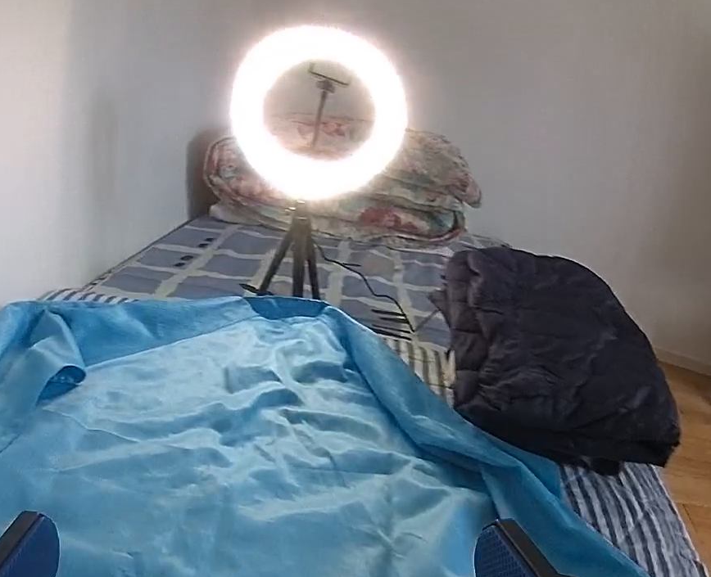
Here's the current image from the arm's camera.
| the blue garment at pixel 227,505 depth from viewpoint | 41.8 cm |
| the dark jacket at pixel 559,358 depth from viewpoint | 54.3 cm |
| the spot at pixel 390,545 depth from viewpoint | 40.6 cm |
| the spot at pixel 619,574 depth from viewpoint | 38.5 cm |
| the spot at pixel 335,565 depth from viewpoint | 37.7 cm |
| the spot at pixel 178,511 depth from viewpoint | 39.6 cm |
